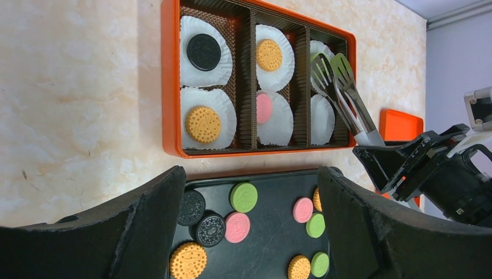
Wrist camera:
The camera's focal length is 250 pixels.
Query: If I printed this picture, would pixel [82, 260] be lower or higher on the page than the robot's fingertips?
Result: lower
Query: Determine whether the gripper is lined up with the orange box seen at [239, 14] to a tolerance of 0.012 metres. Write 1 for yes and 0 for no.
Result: 0
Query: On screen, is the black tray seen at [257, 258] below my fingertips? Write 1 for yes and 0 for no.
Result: 1
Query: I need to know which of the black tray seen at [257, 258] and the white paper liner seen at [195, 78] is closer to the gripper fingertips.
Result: white paper liner
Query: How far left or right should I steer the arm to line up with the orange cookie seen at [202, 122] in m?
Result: left: 0.063
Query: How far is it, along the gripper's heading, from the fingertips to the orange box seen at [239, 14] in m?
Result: 0.269
